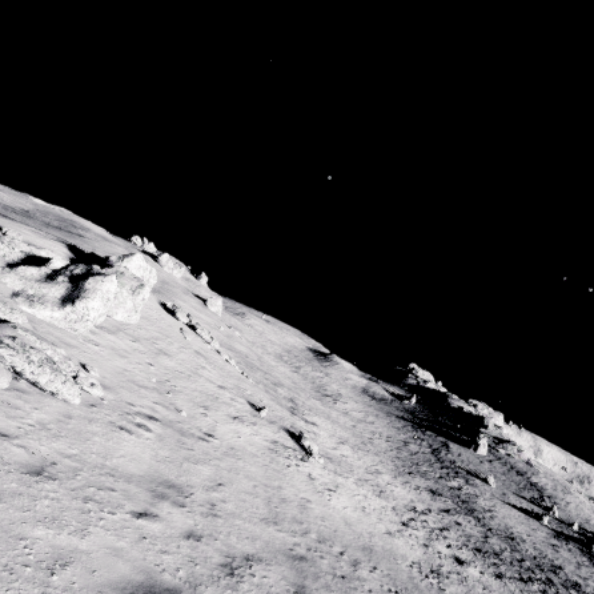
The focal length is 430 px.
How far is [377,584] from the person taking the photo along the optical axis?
12.5 m

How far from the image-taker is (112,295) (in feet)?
54.1

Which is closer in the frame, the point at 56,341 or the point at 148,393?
the point at 56,341

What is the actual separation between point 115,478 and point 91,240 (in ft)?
172

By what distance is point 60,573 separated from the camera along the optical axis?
5.59m

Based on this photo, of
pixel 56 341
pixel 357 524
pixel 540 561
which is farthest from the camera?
pixel 540 561

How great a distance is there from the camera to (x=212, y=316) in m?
59.8

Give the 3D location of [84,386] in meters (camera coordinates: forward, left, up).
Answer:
(11.95, 5.90, -2.59)

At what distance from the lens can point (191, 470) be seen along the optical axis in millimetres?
12004

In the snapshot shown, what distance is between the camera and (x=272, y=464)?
17.7m

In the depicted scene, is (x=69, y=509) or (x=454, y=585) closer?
(x=69, y=509)

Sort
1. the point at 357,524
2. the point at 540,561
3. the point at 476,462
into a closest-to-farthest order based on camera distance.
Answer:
the point at 357,524 → the point at 540,561 → the point at 476,462

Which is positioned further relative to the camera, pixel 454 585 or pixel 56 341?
pixel 454 585

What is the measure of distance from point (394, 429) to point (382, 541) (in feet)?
165

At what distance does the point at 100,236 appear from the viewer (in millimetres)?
64525

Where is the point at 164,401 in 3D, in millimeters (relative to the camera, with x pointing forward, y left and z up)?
(16290, 5063, -4119)

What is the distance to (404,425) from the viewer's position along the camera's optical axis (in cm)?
7060

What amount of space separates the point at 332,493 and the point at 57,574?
15.5 meters

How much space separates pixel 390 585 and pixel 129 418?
989 cm

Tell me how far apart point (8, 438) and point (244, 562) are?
17.7 ft

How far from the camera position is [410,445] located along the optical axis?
192 ft

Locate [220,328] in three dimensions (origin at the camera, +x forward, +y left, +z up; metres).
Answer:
(53.85, 9.51, -4.28)

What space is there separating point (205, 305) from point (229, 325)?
5681 mm
